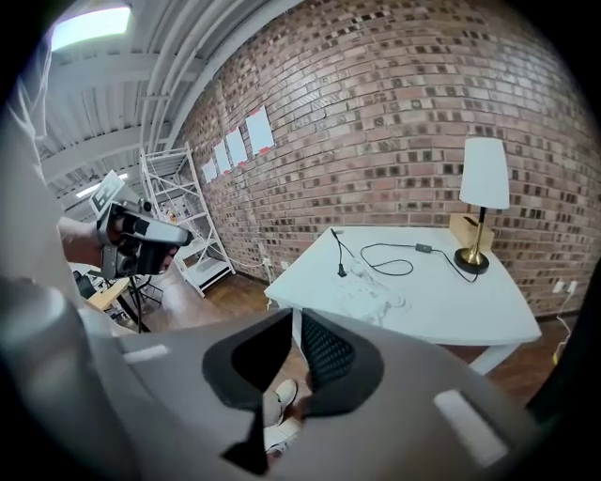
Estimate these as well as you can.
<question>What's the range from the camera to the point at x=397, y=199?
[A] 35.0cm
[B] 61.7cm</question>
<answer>[B] 61.7cm</answer>
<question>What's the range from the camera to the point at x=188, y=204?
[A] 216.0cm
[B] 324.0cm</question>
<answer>[A] 216.0cm</answer>
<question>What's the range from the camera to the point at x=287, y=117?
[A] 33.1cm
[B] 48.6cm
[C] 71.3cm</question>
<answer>[C] 71.3cm</answer>
